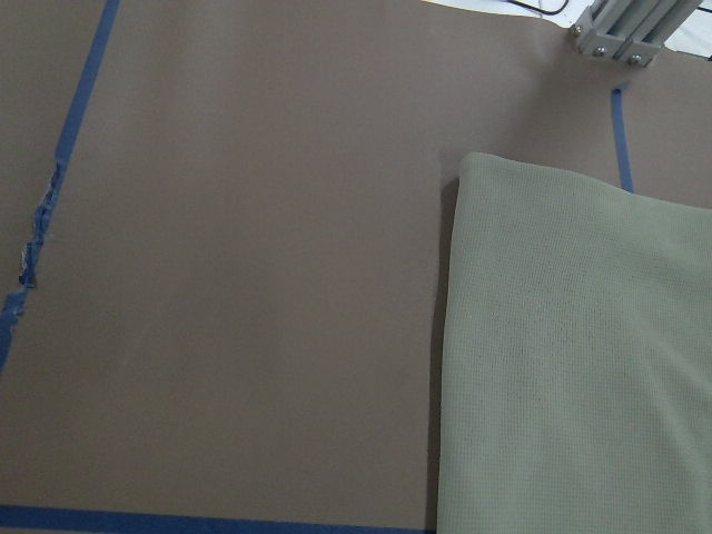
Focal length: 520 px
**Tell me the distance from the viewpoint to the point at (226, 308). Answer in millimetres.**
307 mm.

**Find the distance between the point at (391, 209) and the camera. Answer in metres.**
0.352 m.

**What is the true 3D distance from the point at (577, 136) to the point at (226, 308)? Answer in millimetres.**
299 mm.

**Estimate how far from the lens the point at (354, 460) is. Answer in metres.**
0.288 m.

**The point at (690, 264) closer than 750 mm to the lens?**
Yes.

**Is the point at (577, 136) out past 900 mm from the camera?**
No.

